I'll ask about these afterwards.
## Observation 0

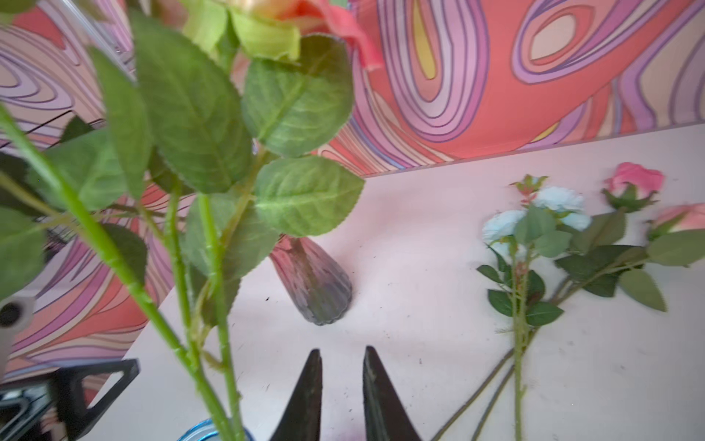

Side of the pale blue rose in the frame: right.
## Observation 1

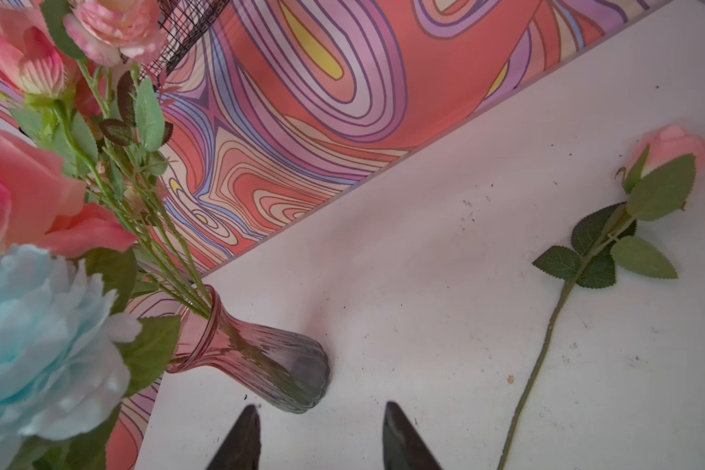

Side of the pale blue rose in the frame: left.
